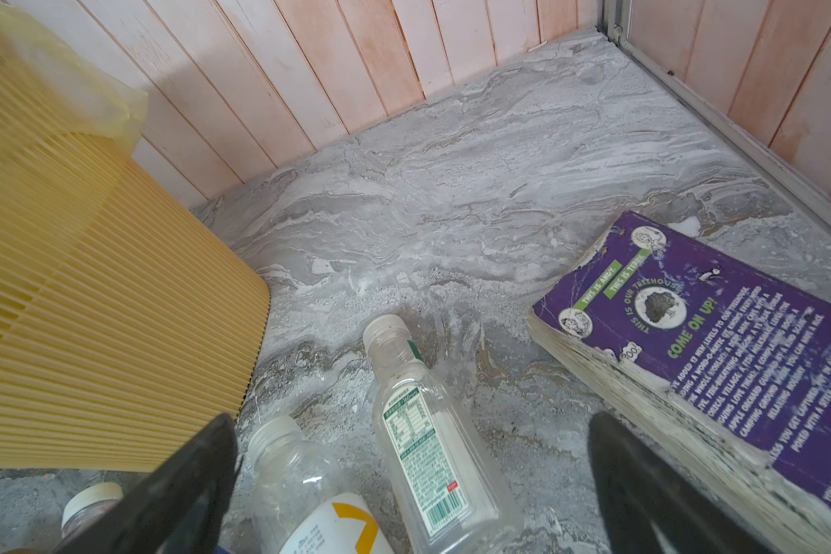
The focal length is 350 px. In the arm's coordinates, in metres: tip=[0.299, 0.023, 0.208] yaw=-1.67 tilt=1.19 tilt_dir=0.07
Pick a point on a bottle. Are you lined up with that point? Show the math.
Bottle: pixel (461, 515)
Going straight down, the gripper lands at: (509, 491)
Error right in the image ≈ -0.022 m
Error up in the image ≈ -0.010 m
Image right, in the arm's axes = (cos(yaw), sin(yaw)) = (cos(-1.67), sin(-1.67)) = (-0.099, -0.995)
Image up, in the arm's axes = (-sin(yaw), cos(yaw)) = (0.995, -0.099)
Move = error right * image right + error up * image up = -0.022 * (-0.099, -0.995) + (-0.010) * (0.995, -0.099) = (-0.008, 0.023) m
New position = tip + move = (0.299, 0.023) + (-0.008, 0.023) = (0.291, 0.046) m
Length of the move = sqrt((-0.008)^2 + 0.023^2) = 0.024 m
Lined up (within 0.02 m)? 0.024 >= 0.02, so no
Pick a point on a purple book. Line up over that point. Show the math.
Purple book: pixel (814, 385)
Going straight down, the gripper lands at: (509, 491)
Error right in the image ≈ 0.172 m
Error up in the image ≈ 0.040 m
Image right, in the arm's axes = (cos(yaw), sin(yaw)) = (cos(-1.67), sin(-1.67)) = (-0.099, -0.995)
Image up, in the arm's axes = (-sin(yaw), cos(yaw)) = (0.995, -0.099)
Move = error right * image right + error up * image up = 0.172 * (-0.099, -0.995) + 0.040 * (0.995, -0.099) = (0.023, -0.175) m
New position = tip + move = (0.299, 0.023) + (0.023, -0.175) = (0.322, -0.152) m
Length of the move = sqrt(0.023^2 + (-0.175)^2) = 0.177 m
Lined up before moving (within 0.02 m)? 0.177 >= 0.02, so no
